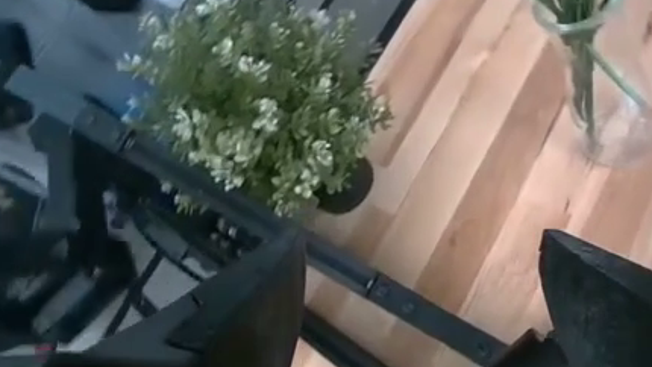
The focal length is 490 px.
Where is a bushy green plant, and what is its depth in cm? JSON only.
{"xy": [261, 106], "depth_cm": 30.5}
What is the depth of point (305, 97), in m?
0.33
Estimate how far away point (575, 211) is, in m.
0.34
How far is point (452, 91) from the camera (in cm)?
46.4
